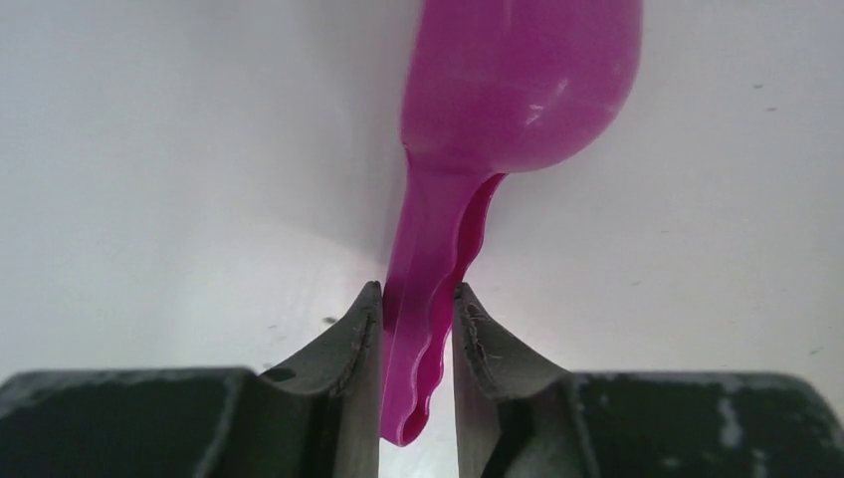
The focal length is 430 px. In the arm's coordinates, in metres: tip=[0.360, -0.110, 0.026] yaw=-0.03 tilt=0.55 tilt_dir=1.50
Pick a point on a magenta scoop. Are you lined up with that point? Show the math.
Magenta scoop: at (520, 80)
Spot straight below the gripper: (419, 291)
Error right in the image ≈ 0.025 m
Error up in the image ≈ 0.069 m
Image right, in the arm's axes = (cos(yaw), sin(yaw)) = (cos(-0.03), sin(-0.03)) = (1.000, -0.030)
Image up, in the arm's axes = (-sin(yaw), cos(yaw)) = (0.030, 1.000)
Move = error right × image right + error up × image up = 0.025 × (1.000, -0.030) + 0.069 × (0.030, 1.000) = (0.027, 0.068) m
New position = tip + move = (0.360, -0.110) + (0.027, 0.068) = (0.387, -0.042) m
Length of the move = √(0.027² + 0.068²) = 0.073 m
Lined up (within 0.02 m)? 0.073 ≥ 0.02, so no
